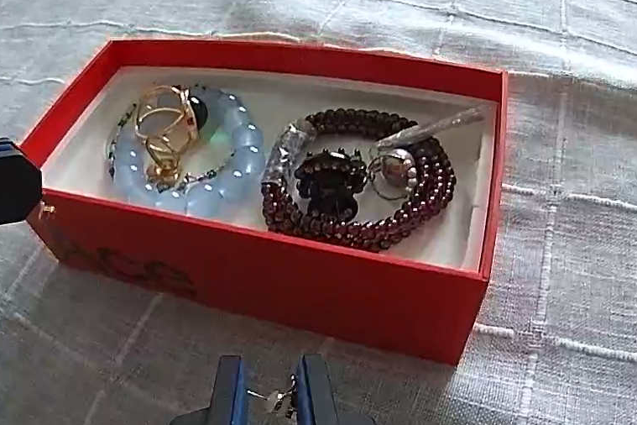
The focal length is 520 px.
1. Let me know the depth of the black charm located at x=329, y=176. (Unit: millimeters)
Somewhere near 166 mm.
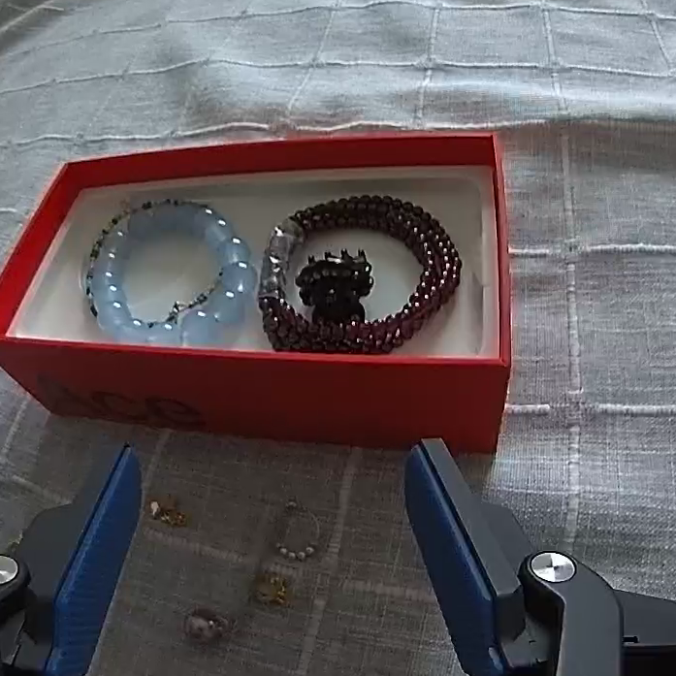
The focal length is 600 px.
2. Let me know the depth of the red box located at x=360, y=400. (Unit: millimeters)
Somewhere near 165 mm.
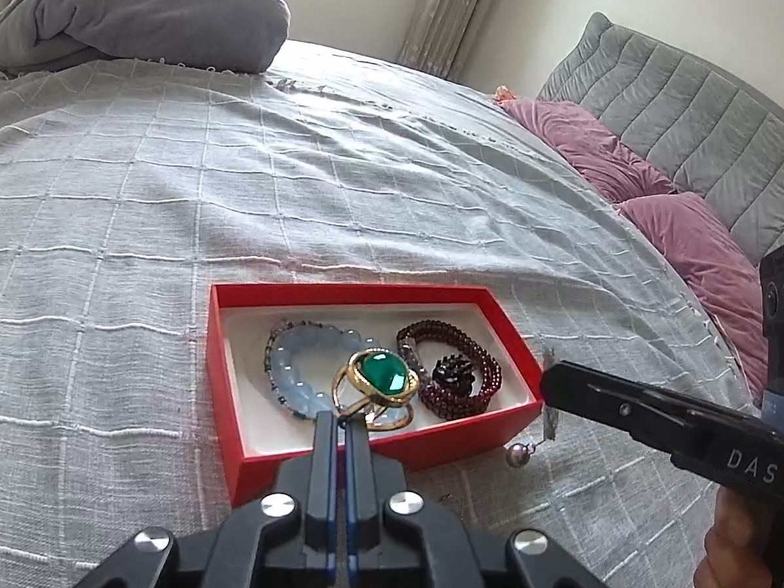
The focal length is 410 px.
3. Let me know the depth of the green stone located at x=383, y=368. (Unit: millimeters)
Somewhere near 137 mm.
